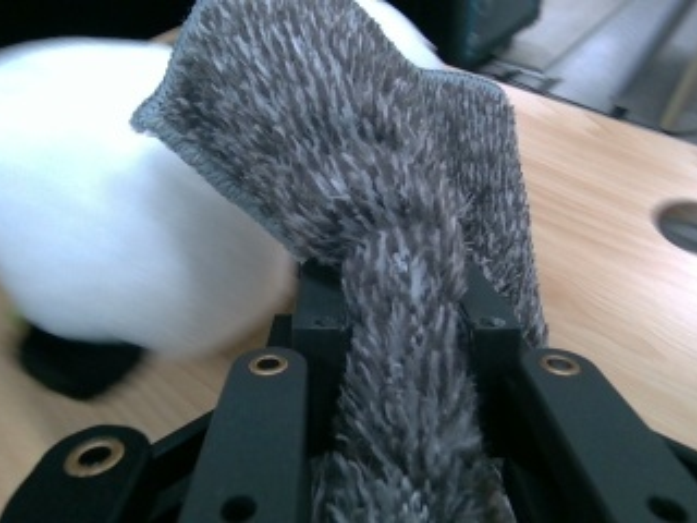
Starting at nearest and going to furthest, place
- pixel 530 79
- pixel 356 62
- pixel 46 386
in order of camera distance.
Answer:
1. pixel 356 62
2. pixel 46 386
3. pixel 530 79

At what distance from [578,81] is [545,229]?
62.54 inches

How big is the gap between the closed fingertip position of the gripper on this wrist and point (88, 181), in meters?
0.097

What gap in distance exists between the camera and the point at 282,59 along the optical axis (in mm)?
89

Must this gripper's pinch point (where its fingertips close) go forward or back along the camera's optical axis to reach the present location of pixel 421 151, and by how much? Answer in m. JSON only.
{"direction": "back", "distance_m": 0.022}

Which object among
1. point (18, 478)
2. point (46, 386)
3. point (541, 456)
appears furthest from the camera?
point (46, 386)

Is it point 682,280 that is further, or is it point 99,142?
point 682,280

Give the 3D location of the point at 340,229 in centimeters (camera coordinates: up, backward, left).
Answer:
(0.6, -8.6, 0.1)

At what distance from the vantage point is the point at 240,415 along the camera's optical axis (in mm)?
61

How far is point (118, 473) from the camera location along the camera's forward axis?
0.179 feet

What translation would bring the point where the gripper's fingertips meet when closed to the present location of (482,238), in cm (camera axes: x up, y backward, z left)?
(1.2, -0.7, -2.5)

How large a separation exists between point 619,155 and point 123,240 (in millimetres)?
337

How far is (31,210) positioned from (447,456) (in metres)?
0.147

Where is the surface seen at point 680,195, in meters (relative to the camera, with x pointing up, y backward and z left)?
(0.044, -0.311, -0.219)

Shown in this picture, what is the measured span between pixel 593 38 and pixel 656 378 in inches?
78.51

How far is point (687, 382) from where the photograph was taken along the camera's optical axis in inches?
8.91

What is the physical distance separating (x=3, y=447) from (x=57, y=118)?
175 mm

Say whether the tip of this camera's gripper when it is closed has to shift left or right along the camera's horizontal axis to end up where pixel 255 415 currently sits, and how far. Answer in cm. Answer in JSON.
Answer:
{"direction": "left", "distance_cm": 2.0}

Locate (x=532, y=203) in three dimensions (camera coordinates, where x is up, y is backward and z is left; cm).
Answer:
(3.8, -31.4, -12.2)

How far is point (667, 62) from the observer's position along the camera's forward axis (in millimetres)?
1617

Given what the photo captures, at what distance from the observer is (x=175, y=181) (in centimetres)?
14.9

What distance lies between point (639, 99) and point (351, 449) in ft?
5.856

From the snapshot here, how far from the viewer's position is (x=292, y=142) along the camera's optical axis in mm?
88

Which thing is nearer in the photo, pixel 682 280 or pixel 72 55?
pixel 72 55

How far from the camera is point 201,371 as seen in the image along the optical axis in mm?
250

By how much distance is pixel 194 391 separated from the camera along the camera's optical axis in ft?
0.796
